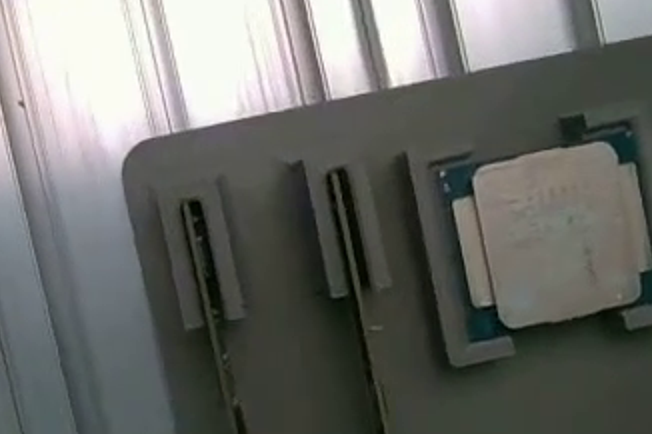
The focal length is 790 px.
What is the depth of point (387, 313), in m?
0.21
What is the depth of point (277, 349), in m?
0.21
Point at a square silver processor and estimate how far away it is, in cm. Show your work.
Pixel: (551, 225)
Opposite edges: (463, 254), (642, 218)
Size in pixels = √((642 − 463)² + (254 − 218)²) = 183 px
True size ≈ 4.7 cm
Distance from the camera = focal length × true size ÷ size in pixels = 790 × 4.7 ÷ 183 = 20.3 cm
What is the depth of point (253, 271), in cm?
21.2
